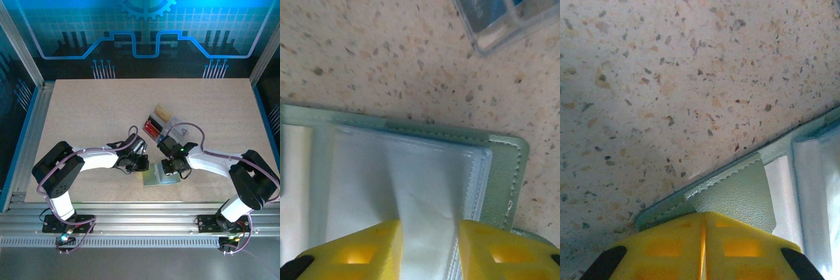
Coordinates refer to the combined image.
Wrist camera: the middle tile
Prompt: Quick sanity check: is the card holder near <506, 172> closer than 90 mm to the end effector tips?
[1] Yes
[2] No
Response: [1] Yes

